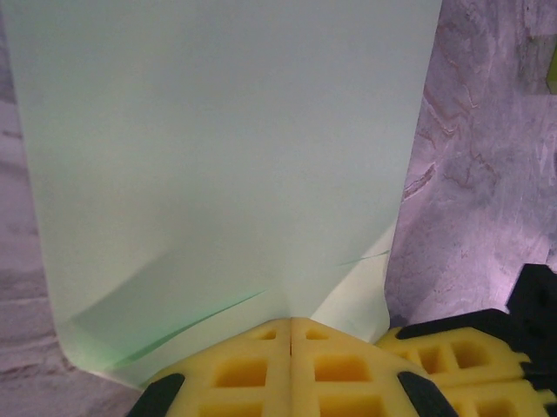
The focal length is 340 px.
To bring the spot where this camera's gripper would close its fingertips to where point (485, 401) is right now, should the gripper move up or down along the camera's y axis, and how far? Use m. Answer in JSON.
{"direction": "down", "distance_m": 0.020}

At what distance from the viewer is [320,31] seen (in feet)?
0.250

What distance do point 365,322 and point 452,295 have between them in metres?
0.103

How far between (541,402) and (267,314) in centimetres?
7.8

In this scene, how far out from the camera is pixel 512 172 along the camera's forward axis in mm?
228

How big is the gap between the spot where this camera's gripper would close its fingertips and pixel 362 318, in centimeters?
4.1

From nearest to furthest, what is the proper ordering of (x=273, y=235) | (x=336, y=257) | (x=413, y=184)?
(x=273, y=235)
(x=336, y=257)
(x=413, y=184)

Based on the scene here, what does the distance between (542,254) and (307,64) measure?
508 millimetres

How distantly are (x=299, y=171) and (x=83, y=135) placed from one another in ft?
0.156

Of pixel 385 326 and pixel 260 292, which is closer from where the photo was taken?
pixel 260 292

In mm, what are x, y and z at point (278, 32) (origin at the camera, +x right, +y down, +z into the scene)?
(-1, -36, 68)

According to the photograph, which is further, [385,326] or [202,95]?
[385,326]

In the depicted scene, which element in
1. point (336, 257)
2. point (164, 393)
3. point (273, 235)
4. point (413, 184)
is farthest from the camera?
point (413, 184)

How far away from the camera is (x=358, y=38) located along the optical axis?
0.282 feet

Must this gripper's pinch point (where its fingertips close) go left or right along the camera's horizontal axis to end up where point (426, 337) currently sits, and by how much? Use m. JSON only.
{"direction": "right", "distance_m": 0.050}

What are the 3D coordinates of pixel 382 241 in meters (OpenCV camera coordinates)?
(0.035, 0.011, 0.121)

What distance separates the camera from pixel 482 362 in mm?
110

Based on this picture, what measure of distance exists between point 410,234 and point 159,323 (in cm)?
10.4

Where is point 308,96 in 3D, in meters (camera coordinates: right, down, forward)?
(0.006, -0.026, 0.079)

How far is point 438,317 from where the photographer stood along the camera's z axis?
19.1 cm

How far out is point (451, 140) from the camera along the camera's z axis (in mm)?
143

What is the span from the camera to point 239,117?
2.65 inches

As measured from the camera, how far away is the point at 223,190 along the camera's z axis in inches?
2.70

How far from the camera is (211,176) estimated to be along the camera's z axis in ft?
0.216

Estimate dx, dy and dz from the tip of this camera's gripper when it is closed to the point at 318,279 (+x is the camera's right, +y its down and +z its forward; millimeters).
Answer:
(9, -15, 6)

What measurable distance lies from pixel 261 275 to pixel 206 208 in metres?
0.024
